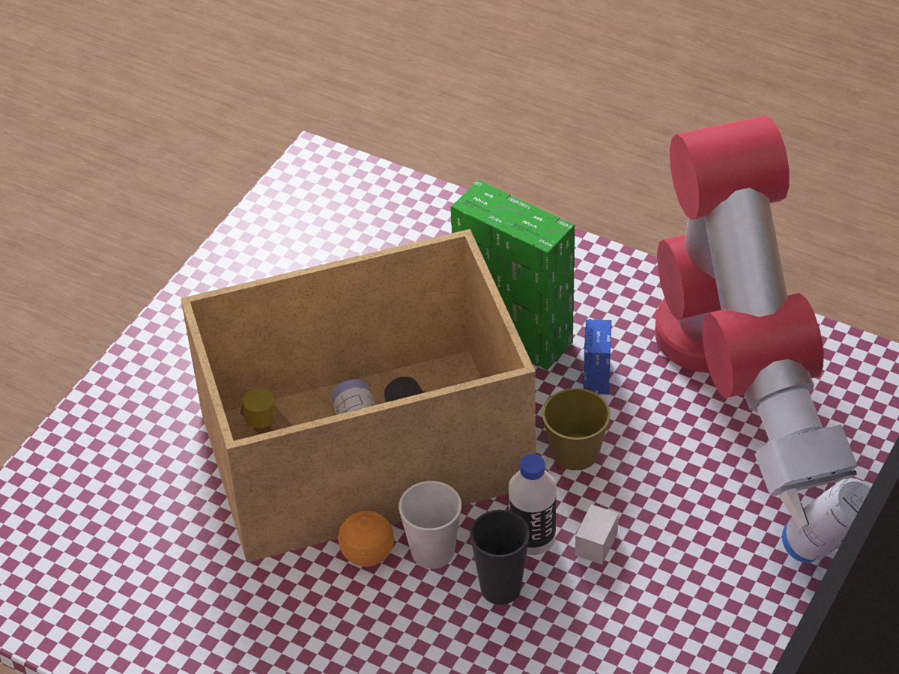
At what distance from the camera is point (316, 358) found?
2.72 meters

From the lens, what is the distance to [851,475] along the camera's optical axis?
2.49 m

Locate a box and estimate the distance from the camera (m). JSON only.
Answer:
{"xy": [524, 265], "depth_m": 2.655}

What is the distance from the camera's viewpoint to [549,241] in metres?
2.62

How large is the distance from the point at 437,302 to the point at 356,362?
0.454 feet

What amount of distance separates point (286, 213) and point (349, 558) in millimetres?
658

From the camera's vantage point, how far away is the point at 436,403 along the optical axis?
2.46 m

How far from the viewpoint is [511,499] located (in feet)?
8.23

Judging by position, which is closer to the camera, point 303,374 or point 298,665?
point 298,665

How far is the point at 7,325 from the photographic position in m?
4.17

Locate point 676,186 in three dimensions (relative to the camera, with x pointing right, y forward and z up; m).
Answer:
(0.285, 2.582, 0.189)

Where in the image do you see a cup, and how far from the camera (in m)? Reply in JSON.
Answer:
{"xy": [575, 427], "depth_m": 2.682}

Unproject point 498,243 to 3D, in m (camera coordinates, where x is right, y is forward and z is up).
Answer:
(0.063, 2.660, 0.121)

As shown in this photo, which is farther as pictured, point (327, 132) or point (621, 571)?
point (327, 132)

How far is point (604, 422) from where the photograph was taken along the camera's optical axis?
8.626ft

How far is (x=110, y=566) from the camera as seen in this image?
8.437 ft

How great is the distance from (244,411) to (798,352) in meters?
0.70

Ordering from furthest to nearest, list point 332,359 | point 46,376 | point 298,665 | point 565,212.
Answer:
point 565,212 > point 46,376 > point 332,359 > point 298,665

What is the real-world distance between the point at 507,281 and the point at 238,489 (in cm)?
47.7
